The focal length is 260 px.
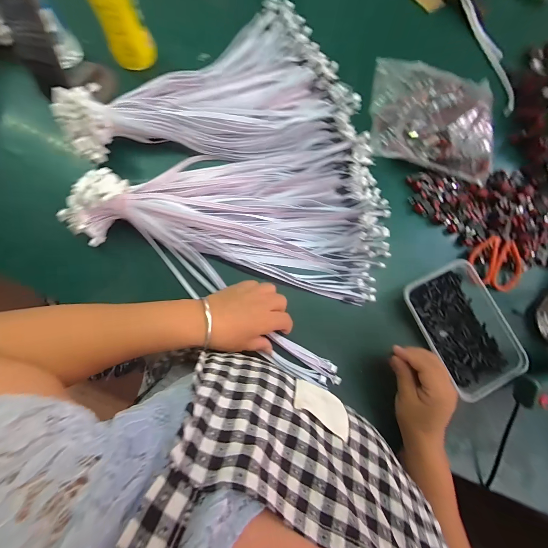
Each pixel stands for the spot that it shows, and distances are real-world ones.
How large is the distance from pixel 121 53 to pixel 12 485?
0.545 m

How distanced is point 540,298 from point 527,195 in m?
0.157

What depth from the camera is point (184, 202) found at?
14.46 inches

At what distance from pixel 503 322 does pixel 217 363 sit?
370mm

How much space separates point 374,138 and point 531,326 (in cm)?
36.0

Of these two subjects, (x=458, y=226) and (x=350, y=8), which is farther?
(x=350, y=8)

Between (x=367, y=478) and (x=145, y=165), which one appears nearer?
(x=367, y=478)

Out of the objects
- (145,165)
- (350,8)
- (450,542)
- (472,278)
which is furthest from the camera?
(350,8)

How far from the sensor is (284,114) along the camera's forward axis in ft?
1.354

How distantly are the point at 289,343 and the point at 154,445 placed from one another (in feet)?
0.729

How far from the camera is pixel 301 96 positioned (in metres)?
0.425

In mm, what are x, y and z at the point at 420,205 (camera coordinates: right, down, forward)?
(229, -107, 412)

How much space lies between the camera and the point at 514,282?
15.23 inches

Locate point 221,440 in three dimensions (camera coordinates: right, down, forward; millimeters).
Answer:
(-36, 116, 183)

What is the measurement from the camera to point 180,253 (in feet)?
1.173

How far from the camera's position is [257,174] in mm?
388

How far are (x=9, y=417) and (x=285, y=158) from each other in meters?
0.402

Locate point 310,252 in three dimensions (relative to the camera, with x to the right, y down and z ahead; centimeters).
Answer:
(5.4, -3.1, 38.1)

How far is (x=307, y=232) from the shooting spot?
15.33 inches

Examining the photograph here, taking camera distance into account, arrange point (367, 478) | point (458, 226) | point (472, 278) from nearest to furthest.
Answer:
point (367, 478), point (472, 278), point (458, 226)

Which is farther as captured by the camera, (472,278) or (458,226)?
(458,226)

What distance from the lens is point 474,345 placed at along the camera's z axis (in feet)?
1.180

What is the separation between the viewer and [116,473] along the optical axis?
137 mm
